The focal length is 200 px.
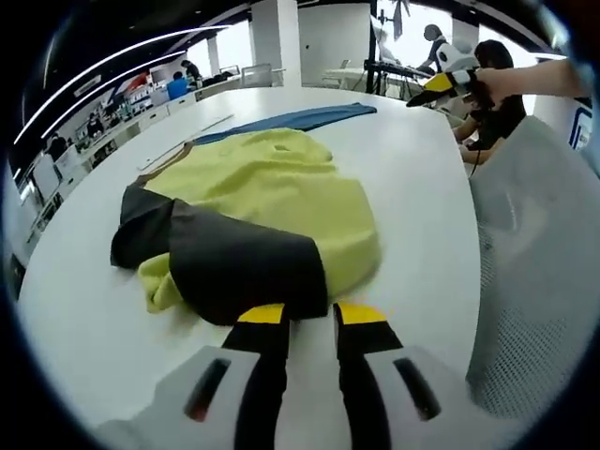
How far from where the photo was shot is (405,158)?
26.1 cm

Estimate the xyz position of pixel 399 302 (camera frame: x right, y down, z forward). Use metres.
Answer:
(0.065, 0.060, 0.123)

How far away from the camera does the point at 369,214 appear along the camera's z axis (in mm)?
136

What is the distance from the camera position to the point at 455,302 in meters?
0.12

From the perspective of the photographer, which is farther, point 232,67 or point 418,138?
point 232,67

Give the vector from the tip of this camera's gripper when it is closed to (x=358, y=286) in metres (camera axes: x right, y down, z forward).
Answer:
(0.038, -0.002, 0.011)

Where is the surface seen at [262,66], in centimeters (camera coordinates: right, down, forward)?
(-66.6, -215.3, 209.7)

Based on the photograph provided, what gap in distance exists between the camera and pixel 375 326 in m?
0.09

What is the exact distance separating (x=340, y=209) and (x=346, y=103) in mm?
482

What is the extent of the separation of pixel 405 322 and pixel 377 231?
3.32 inches

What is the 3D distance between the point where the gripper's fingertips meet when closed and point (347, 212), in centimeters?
6.5

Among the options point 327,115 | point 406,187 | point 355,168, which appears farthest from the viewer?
point 327,115

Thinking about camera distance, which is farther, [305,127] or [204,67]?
[204,67]

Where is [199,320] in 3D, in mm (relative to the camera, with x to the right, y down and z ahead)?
(-83, 75, 117)

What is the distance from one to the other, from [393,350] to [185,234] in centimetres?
13.8

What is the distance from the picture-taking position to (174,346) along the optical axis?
3.91 inches

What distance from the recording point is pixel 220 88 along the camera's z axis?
2.09m

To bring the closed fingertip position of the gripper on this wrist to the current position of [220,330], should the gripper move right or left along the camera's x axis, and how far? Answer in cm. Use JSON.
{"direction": "left", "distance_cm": 6.0}

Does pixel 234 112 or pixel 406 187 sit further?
pixel 234 112

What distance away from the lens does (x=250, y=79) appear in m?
2.19

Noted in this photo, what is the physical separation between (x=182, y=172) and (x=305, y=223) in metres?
0.23

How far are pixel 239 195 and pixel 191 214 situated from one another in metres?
0.07

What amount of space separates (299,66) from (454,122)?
3.82 m

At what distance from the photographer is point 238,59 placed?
3.56 meters

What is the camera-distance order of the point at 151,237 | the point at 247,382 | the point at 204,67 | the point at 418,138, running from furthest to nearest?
the point at 204,67, the point at 418,138, the point at 151,237, the point at 247,382

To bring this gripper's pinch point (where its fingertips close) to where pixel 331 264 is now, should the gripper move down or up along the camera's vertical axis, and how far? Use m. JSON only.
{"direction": "up", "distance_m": 0.022}

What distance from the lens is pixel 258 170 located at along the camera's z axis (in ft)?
0.66
